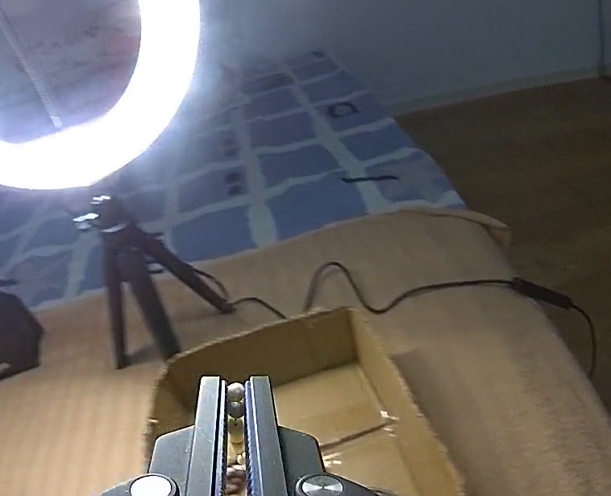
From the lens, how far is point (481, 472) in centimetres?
30.9

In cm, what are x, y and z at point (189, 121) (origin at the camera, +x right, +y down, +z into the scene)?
(-26.4, -29.4, 110.2)

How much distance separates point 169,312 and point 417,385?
0.938 ft

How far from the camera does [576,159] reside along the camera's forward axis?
1.228 metres

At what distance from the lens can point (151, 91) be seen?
302 mm

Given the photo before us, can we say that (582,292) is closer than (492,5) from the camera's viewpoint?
Yes

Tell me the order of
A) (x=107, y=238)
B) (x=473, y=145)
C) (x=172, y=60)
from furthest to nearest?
(x=473, y=145) → (x=107, y=238) → (x=172, y=60)

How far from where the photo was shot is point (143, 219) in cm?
76.6

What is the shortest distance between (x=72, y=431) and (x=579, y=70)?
2.010 meters

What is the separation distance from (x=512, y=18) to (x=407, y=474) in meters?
1.699

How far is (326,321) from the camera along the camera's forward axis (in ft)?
1.288

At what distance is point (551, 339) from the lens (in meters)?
0.398

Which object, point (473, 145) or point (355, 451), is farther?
point (473, 145)

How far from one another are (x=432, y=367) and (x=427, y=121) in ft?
4.387

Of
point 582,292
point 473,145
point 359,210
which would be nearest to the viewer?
point 359,210

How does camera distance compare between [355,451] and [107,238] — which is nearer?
[355,451]

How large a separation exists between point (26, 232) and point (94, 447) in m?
0.594

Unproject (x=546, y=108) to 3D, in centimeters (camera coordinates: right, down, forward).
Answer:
(83.4, -47.3, 151.0)

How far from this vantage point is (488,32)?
1.556 meters

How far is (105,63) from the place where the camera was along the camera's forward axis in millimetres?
293

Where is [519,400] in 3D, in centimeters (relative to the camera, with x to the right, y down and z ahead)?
(17.1, 11.7, 35.2)

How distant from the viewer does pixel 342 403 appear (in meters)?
0.380

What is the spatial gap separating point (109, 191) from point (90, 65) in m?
0.108
